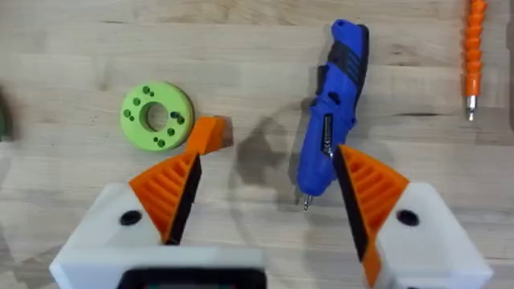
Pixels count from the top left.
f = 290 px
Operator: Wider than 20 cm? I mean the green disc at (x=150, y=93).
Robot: nope
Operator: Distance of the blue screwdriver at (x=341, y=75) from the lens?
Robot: 32.8 cm
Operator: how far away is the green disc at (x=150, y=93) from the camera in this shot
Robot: 36.6 cm
